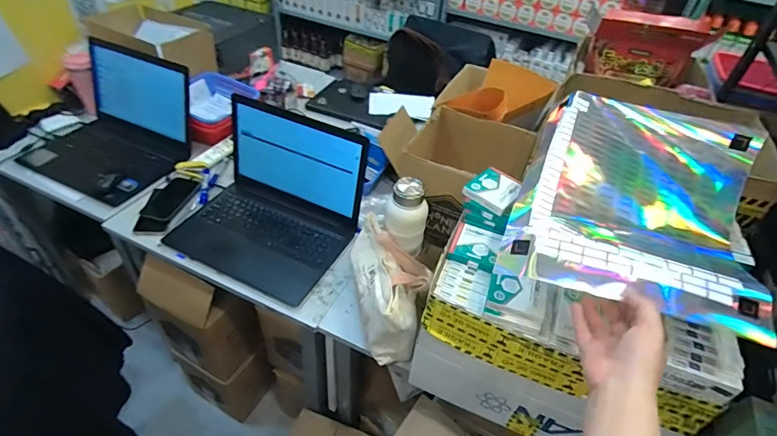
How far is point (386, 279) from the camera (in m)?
0.760
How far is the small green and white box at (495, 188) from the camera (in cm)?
73.7
